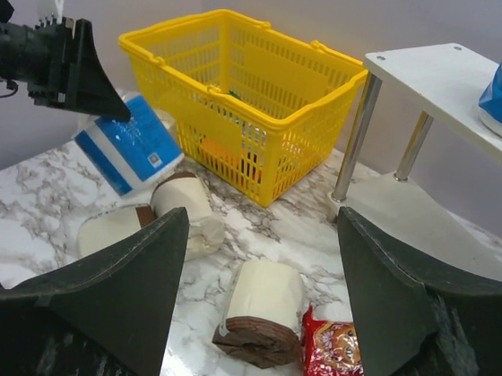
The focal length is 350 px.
**If both were equally far from the lens, would the roll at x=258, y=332 block less of the view behind it than the yellow basket at x=258, y=99?**
yes

**If someone claimed the roll is larger than the yellow basket at x=258, y=99, would they be in error?**
yes

